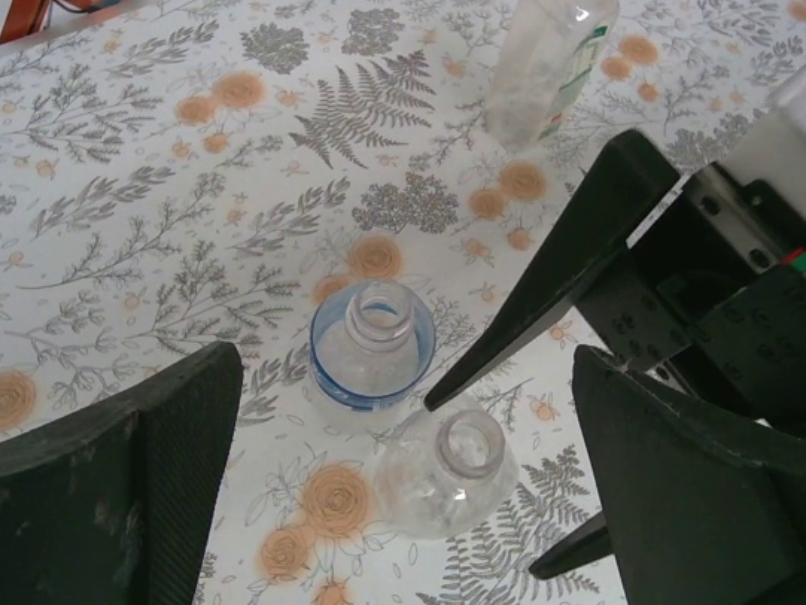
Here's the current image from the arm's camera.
After a quarter turn counterclockwise, is the green-white bottle at pixel (553,43) below or above the blue-label bottle at pixel (371,347)? Format: JSON
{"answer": "above"}
If I rotate the picture 90 degrees clockwise, is the gripper below or above the green-white bottle at pixel (553,43)? Format: JSON
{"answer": "above"}
With two side-by-side cameras at this spot, which would have the smaller pixel offset between views: the blue-label bottle at pixel (371,347) or the green-white bottle at pixel (553,43)? Format: JSON
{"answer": "the green-white bottle"}
Relative to the blue-label bottle at pixel (371,347), does the green-white bottle at pixel (553,43) belong to the background or the foreground of the shot? Format: JSON
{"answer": "the background"}
